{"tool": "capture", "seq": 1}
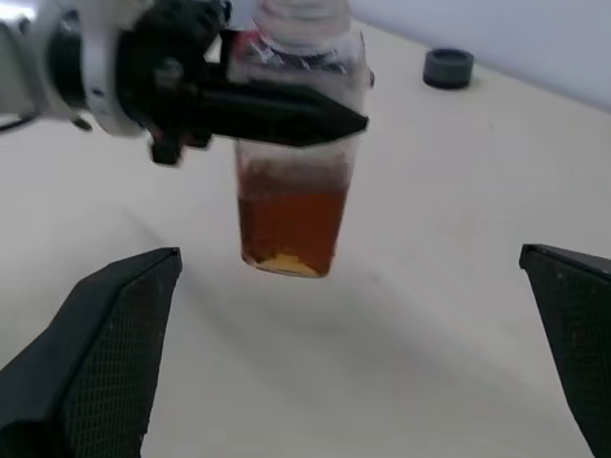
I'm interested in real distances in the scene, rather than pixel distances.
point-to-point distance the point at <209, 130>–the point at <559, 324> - 0.173 m
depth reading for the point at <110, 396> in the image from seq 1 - 0.068 m
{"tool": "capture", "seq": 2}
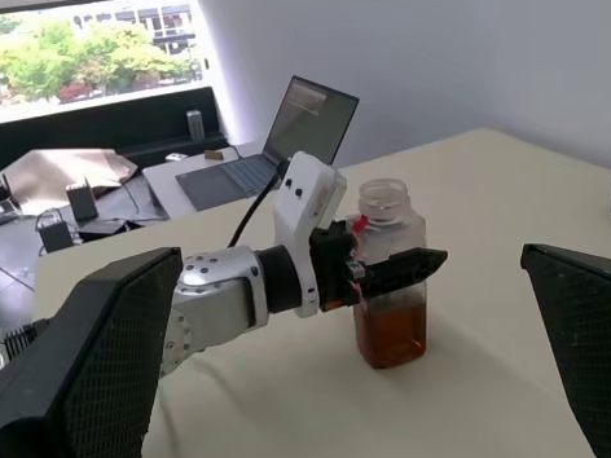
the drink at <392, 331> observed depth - 0.403 m
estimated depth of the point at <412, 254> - 0.367 m
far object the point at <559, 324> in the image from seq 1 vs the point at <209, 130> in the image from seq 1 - The point at <209, 130> in the image from seq 1
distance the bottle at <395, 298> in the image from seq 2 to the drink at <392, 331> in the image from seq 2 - 0.032 m
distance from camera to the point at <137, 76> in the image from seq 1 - 0.220 m
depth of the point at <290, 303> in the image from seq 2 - 0.360 m
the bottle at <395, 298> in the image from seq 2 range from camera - 0.388 m
